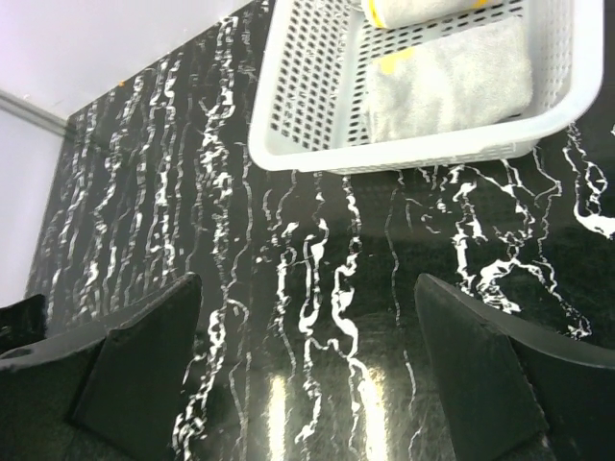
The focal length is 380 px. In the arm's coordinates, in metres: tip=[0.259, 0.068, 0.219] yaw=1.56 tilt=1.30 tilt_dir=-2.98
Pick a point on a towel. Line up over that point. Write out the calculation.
Towel: at (462, 81)
Where the gripper would land: (441, 334)
Error right in the picture ≈ 0.059 m
Error up in the picture ≈ 0.185 m
Picture right, in the arm's axes = (cos(yaw), sin(yaw)) = (cos(1.56), sin(1.56)) = (0.011, 1.000)
Picture up, in the arm's axes = (-sin(yaw), cos(yaw)) = (-1.000, 0.011)
Move = error right × picture right + error up × picture up = 0.059 × (0.011, 1.000) + 0.185 × (-1.000, 0.011) = (-0.184, 0.061) m
Goal = tip + move = (0.259, 0.068) + (-0.184, 0.061) = (0.075, 0.129) m
Length of the move = √((-0.184)² + 0.061²) = 0.194 m
Already lined up (within 0.02 m)? 0.194 ≥ 0.02, so no
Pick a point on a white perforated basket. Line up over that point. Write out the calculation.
White perforated basket: at (306, 129)
Where the gripper would land: (441, 334)
Error right in the picture ≈ -0.095 m
Error up in the picture ≈ 0.208 m
Picture right, in the arm's axes = (cos(yaw), sin(yaw)) = (cos(1.56), sin(1.56)) = (0.011, 1.000)
Picture up, in the arm's axes = (-sin(yaw), cos(yaw)) = (-1.000, 0.011)
Move = error right × picture right + error up × picture up = -0.095 × (0.011, 1.000) + 0.208 × (-1.000, 0.011) = (-0.209, -0.093) m
Goal = tip + move = (0.259, 0.068) + (-0.209, -0.093) = (0.050, -0.025) m
Length of the move = √((-0.209)² + (-0.093)²) = 0.229 m
Already lined up (within 0.02 m)? 0.229 ≥ 0.02, so no
